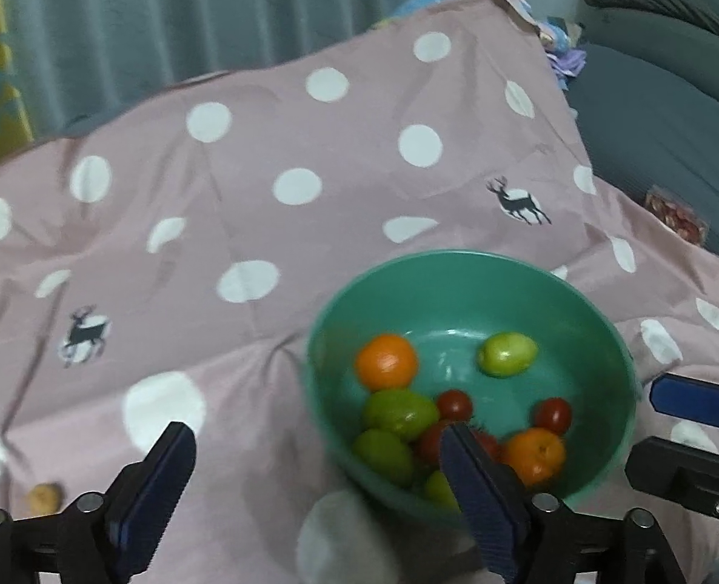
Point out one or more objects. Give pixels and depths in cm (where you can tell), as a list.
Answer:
- grey sofa (687, 94)
- cloth (262, 185): 52.2 cm
- green bowl (614, 336): 20.6 cm

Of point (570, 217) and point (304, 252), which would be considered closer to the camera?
point (304, 252)

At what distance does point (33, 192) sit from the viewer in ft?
1.295

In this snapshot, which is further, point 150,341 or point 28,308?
point 28,308

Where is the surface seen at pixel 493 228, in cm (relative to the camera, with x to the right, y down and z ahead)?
(17.5, -8.5, 46.2)

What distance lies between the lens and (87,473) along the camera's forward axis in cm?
21.0

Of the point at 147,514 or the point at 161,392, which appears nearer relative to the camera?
the point at 147,514

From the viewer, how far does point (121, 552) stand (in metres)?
0.049

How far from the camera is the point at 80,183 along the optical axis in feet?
1.407

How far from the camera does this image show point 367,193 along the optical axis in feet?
1.715

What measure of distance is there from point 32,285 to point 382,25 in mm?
746

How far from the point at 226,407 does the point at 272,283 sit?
0.159 meters

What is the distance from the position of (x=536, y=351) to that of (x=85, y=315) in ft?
1.563

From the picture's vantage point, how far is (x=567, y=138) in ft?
1.786

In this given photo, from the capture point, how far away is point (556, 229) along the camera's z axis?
1.589ft

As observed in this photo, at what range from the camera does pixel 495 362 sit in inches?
10.51

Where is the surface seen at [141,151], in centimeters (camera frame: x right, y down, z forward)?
(-32.0, -22.1, 46.6)

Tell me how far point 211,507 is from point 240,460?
0.041 meters
